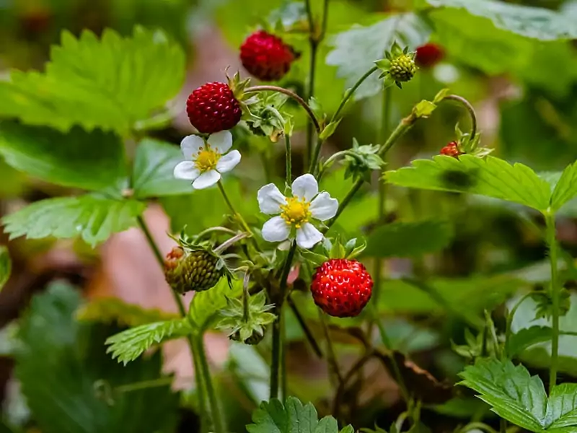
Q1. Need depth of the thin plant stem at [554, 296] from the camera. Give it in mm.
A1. 221 millimetres.

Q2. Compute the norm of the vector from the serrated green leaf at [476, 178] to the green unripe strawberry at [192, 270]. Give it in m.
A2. 0.063 metres.

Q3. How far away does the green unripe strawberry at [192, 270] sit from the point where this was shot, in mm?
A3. 204 millimetres.

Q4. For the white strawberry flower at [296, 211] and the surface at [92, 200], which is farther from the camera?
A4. The surface at [92, 200].

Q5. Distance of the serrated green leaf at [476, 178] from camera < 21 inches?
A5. Yes.

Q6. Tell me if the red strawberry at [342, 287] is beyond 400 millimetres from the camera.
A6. No.

